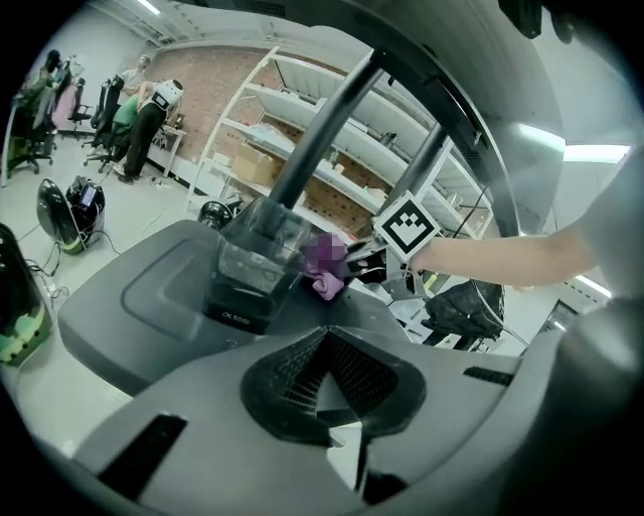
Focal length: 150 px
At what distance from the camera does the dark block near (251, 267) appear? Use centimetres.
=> 10.1 cm.
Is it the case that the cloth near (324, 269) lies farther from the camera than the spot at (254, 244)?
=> Yep.
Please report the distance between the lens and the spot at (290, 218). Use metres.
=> 0.171 m, roughly.
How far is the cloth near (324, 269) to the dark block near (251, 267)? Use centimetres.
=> About 14.9 cm, straight-line.
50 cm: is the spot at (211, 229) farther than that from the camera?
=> Nope.
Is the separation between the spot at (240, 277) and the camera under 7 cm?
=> Nope.
